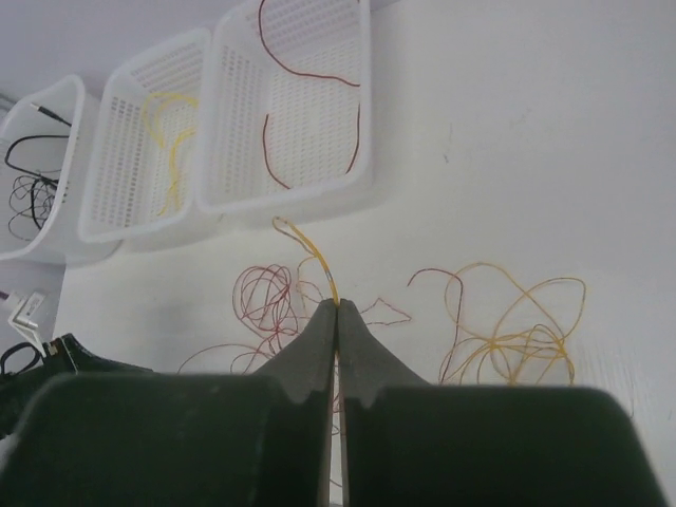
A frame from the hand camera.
How distant is pixel (189, 44) from pixel (89, 200)? (Unit: inches) 12.6
For this image, is pixel (243, 360) less than 10 in away from the camera? no
Does pixel (89, 200) or pixel (488, 51) sit farther from the camera? pixel (89, 200)
Compute the depth of pixel (47, 43) in camera coordinates. (Unit: inches) 29.0
If I'm looking through this camera, how far away is pixel (189, 44)? (Unit: inches) 28.2
